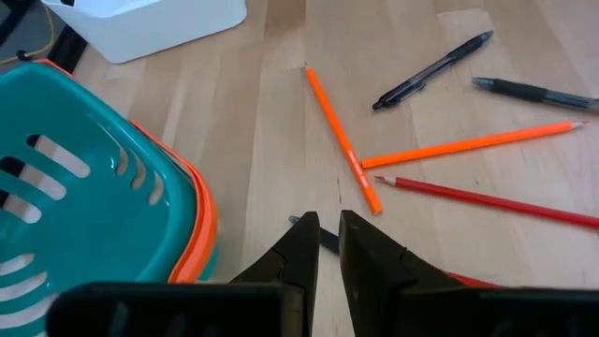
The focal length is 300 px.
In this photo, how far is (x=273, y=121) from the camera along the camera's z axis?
281mm

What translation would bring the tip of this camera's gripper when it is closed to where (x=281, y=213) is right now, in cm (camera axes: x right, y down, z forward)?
(-2.6, 1.3, 12.5)

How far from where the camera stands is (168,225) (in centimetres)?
14.2

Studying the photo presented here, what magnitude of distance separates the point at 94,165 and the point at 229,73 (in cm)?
15.7

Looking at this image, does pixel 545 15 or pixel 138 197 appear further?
pixel 545 15

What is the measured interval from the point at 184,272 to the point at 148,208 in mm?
138

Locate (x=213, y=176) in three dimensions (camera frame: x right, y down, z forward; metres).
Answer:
(-0.076, 0.004, 0.261)

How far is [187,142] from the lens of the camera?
0.284 meters

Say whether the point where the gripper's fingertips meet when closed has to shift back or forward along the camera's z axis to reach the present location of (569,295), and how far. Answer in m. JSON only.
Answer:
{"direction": "back", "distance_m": 0.074}

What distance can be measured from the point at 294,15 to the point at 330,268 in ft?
0.949

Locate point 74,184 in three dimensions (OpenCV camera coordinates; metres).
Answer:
(-0.209, 0.012, 0.276)

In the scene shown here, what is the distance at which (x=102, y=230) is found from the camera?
9.97 inches

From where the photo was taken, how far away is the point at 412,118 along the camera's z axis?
0.850ft

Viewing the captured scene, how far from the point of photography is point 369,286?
0.239 feet

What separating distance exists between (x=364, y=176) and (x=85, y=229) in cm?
23.9

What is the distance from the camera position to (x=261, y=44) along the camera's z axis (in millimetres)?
337

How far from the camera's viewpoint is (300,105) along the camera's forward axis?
0.285 m

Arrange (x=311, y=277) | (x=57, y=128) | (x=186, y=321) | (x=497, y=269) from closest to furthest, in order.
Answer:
(x=186, y=321)
(x=311, y=277)
(x=497, y=269)
(x=57, y=128)

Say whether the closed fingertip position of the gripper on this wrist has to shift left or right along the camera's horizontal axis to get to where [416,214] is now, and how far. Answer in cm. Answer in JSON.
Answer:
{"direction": "right", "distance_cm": 7.3}

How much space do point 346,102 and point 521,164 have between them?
0.480 feet

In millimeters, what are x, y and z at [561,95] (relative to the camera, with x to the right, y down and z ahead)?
(206, -61, 239)

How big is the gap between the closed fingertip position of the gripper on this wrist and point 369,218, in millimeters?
120

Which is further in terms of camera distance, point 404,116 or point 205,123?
point 205,123

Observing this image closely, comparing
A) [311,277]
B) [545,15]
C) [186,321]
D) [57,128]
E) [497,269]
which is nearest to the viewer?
[186,321]

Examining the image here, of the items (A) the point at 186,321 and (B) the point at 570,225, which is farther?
(B) the point at 570,225

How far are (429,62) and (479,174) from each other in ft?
0.404

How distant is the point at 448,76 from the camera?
10.82 inches
